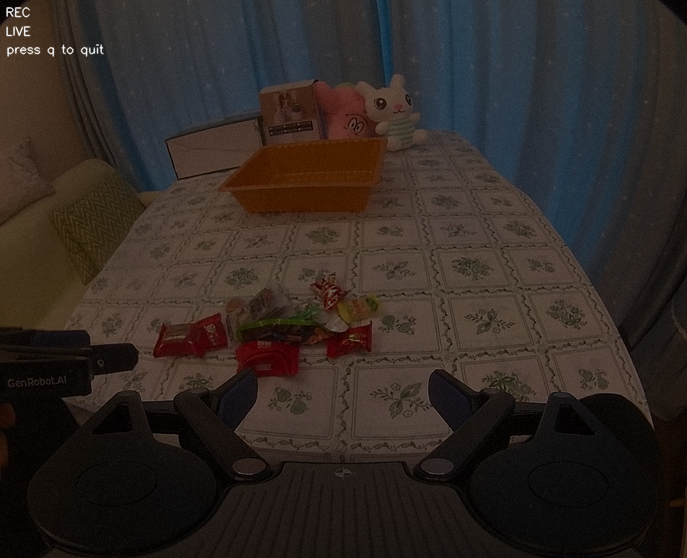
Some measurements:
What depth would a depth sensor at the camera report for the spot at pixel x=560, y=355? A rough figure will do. 27 centimetres
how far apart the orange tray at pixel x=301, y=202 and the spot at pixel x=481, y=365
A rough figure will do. 37 centimetres
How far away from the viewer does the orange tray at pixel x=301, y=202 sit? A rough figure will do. 50 centimetres
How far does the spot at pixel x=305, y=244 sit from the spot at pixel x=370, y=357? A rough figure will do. 22 centimetres
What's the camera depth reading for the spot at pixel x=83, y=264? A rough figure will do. 104 centimetres
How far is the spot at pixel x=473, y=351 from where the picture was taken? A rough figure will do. 30 centimetres
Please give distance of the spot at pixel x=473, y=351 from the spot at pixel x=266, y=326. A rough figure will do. 21 centimetres
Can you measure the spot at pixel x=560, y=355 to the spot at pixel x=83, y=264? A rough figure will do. 156 centimetres
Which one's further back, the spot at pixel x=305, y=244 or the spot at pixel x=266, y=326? the spot at pixel x=305, y=244
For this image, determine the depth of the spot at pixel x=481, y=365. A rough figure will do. 28 centimetres
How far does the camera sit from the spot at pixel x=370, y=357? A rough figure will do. 31 centimetres
